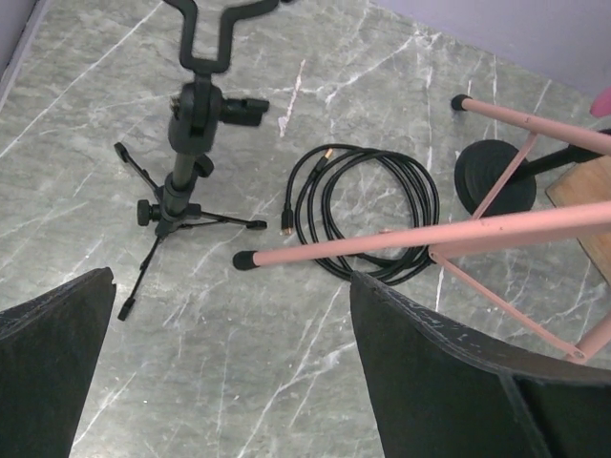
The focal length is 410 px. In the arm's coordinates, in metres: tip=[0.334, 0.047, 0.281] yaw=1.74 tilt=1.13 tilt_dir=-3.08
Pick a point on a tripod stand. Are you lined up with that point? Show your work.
Tripod stand: pixel (203, 109)
Going straight down, the gripper lands at: (176, 310)
Error right in the image: about -0.012 m, after correcting for the viewing angle (in raw pixels, the point is right of the landing spot)
Error up in the image: about 0.066 m
Image right, in the arm's axes = (cos(yaw), sin(yaw)) = (cos(1.74), sin(1.74)) = (-0.168, 0.986)
Image up, in the arm's axes = (-sin(yaw), cos(yaw)) = (-0.986, -0.168)
Move = error right * image right + error up * image up = -0.012 * (-0.168, 0.986) + 0.066 * (-0.986, -0.168) = (-0.063, -0.023) m
New position = tip + move = (0.334, 0.047) + (-0.063, -0.023) = (0.271, 0.024) m
Distance to move = sqrt((-0.063)^2 + (-0.023)^2) = 0.067 m
Lined up (within 0.02 m)? 0.067 >= 0.02, so no
